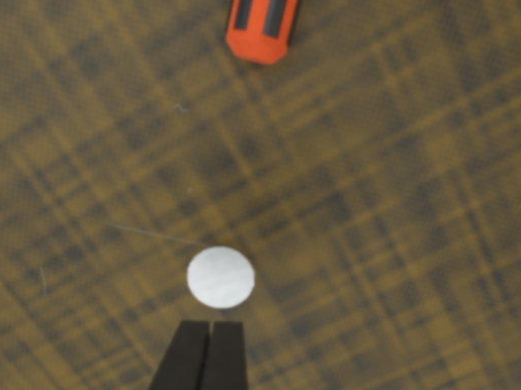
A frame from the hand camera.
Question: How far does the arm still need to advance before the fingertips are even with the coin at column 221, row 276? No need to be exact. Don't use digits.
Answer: Three centimetres.

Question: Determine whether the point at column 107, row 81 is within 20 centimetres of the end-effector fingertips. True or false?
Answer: True.

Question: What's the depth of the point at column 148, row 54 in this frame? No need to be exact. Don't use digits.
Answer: Ten centimetres.

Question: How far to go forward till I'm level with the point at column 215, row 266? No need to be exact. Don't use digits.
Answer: Three centimetres.

